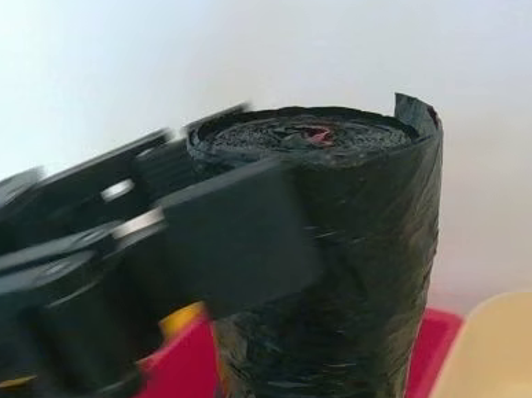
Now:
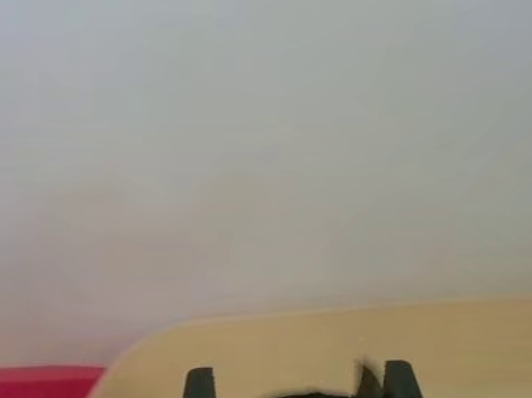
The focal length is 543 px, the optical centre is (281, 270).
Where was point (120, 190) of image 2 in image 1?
[495, 136]
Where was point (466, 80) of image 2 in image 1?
out of view
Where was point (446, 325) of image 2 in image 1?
out of view
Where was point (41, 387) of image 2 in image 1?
hidden
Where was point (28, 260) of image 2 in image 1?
hidden
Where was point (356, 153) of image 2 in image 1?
out of view
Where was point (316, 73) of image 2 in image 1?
out of view
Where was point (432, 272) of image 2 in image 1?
out of view
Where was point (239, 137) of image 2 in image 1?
out of view
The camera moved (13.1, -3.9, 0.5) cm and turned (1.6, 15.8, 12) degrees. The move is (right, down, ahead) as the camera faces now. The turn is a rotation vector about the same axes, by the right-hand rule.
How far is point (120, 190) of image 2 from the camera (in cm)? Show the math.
In image 1: (495, 136)
Lens distortion: small
Corrected for the turn = (495, 136) rotated by (-1.6, -15.8, -12) degrees = (307, 136)
Shift in x = 307 - 120 = 187 px
Pixels from centre = 307 - 281 = 26 px
Depth = (focal length * move right - pixels from centre * move ahead) / shift = (543 * 13.1 - 26 * 0.5) / 187 = (7113.3 - 13) / 187 = 7100.3 / 187 = 38.0 cm
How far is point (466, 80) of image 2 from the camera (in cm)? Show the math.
In image 1: out of view, so can't triangulate
Depth ≈ 30.0 cm
